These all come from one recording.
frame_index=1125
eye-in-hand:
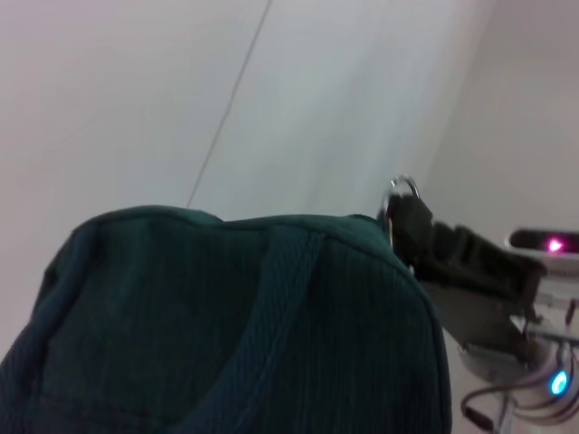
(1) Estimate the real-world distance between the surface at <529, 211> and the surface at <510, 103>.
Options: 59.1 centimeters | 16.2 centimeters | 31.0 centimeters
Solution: 31.0 centimeters
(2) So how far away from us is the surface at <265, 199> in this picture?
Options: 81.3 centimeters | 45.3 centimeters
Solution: 81.3 centimeters
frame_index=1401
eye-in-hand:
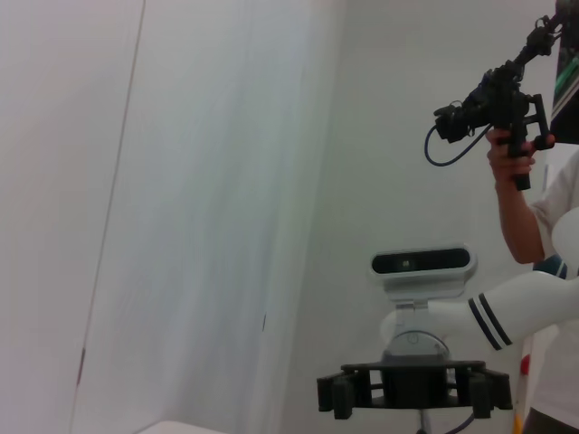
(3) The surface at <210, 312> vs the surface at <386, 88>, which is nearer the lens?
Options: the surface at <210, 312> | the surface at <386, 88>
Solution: the surface at <210, 312>
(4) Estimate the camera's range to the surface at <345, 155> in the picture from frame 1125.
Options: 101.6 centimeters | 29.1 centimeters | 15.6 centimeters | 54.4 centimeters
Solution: 101.6 centimeters
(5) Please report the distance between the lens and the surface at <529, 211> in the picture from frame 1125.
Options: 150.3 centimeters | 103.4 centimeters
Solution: 150.3 centimeters
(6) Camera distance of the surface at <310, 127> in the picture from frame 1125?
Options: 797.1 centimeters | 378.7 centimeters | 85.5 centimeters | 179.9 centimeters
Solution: 85.5 centimeters
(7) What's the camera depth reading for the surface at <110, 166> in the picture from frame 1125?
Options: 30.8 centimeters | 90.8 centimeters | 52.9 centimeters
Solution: 52.9 centimeters
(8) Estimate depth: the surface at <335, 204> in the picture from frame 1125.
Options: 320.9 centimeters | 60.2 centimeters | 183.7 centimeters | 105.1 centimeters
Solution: 105.1 centimeters
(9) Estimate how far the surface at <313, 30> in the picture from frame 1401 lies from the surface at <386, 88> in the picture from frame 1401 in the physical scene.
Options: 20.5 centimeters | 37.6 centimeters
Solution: 37.6 centimeters
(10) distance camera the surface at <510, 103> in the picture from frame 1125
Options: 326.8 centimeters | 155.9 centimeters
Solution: 155.9 centimeters
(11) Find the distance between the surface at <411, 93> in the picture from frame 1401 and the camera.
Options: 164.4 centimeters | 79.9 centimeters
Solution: 164.4 centimeters
